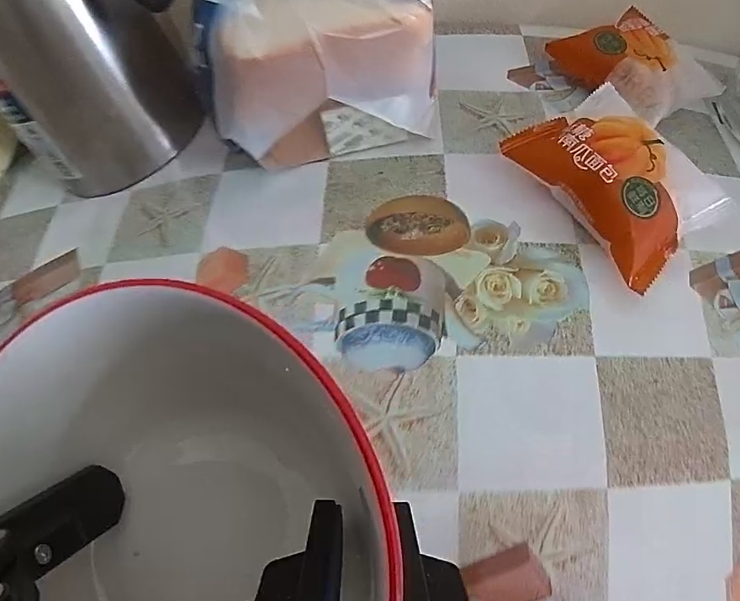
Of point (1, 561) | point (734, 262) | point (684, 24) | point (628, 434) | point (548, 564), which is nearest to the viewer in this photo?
point (1, 561)

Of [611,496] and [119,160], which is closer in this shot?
[611,496]

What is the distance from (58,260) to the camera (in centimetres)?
29.4

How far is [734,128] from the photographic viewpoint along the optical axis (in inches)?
11.18

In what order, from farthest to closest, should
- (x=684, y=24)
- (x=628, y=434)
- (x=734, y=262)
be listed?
(x=684, y=24), (x=734, y=262), (x=628, y=434)

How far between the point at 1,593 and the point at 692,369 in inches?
10.76

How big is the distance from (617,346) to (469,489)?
0.10 metres

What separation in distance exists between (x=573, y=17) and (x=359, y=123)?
0.22 m

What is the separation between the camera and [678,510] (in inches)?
7.38

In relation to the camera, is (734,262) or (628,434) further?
(734,262)

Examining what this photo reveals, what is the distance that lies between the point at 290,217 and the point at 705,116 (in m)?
0.30

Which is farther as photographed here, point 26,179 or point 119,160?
point 26,179

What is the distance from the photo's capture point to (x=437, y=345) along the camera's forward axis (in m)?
0.24

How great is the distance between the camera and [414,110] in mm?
267

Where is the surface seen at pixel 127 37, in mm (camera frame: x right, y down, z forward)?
(-135, -158, 247)

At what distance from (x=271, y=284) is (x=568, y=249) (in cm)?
15.4

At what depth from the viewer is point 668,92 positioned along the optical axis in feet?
0.88

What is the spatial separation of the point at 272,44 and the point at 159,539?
0.20 m

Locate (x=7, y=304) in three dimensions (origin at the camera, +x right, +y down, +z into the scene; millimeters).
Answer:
(-241, -6, 284)

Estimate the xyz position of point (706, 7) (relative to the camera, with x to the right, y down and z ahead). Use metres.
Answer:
(0.268, -0.249, 0.302)

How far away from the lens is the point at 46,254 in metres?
0.30

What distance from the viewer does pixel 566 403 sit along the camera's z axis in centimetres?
21.7

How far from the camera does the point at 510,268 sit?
252mm
